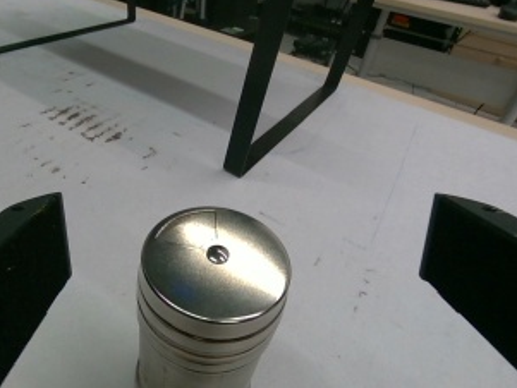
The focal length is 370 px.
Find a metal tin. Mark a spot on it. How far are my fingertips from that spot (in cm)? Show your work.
Where the fingertips would meet: pixel (238, 206), depth ≈ 11.2 cm
Metal tin: pixel (215, 263), depth ≈ 9.9 cm
Forward = object depth - fingertip depth = 9.9 - 11.2 = -1.3 cm
Right of the fingertips ≈ -0.7 cm
Down from the fingertips ≈ 1.4 cm
Total distance = √(forward² + right² + down²) = √((-1.3)² + (-0.7)² + 1.4²) = 2.0 cm
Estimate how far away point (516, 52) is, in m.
1.705
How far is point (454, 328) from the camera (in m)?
0.182
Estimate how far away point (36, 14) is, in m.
0.490
